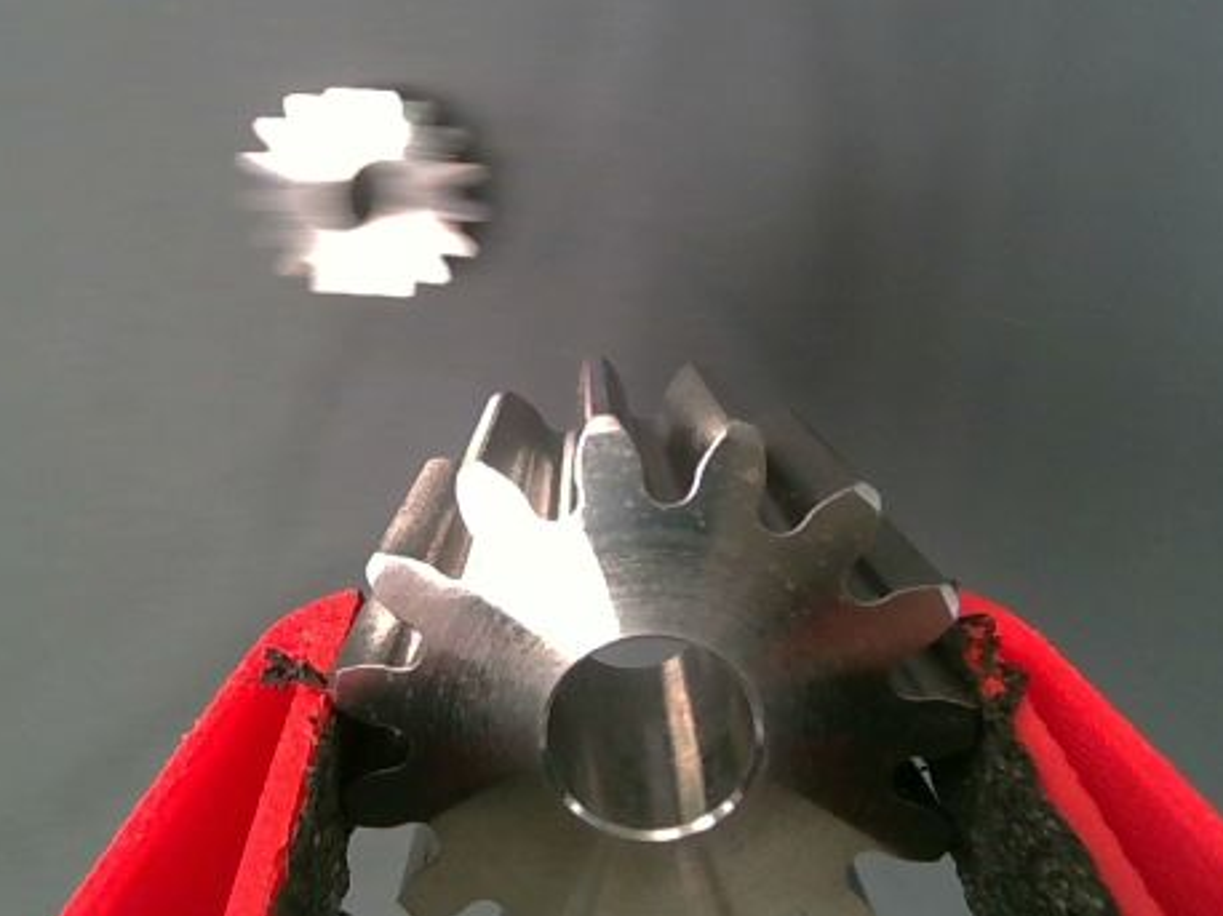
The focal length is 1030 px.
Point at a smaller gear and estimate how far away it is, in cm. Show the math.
Position in the image: (377, 185)
Endpoints: (361, 89), (361, 295)
Size in pixels = 295 - 89 = 206 px
True size ~ 4.5 cm
Depth = focal length * true size / size in pixels = 1030 * 4.5 / 206 = 22.5 cm
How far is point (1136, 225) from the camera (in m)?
0.23
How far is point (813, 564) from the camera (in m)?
0.08
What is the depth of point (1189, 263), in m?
0.23
